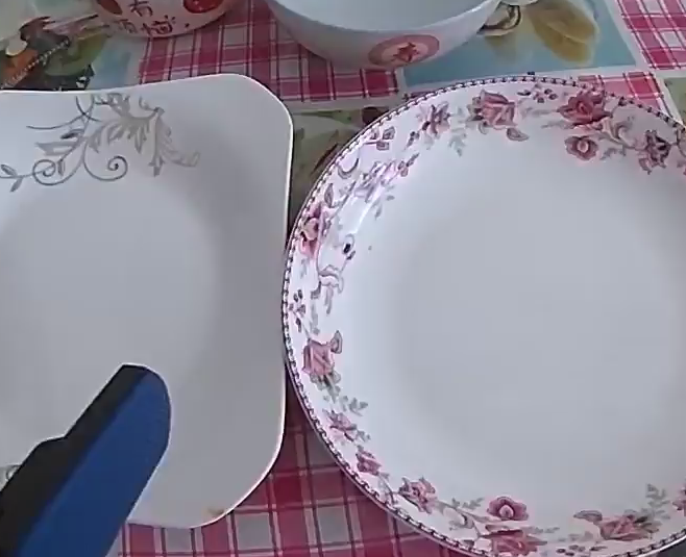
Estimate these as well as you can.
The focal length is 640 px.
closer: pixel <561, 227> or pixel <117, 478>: pixel <117, 478>
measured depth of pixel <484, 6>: 22.0 cm
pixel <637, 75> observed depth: 26.9 cm
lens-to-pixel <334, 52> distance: 23.9 cm
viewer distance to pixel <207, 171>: 24.3 cm
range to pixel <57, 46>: 30.1 cm
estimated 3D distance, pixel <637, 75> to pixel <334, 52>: 14.7 cm
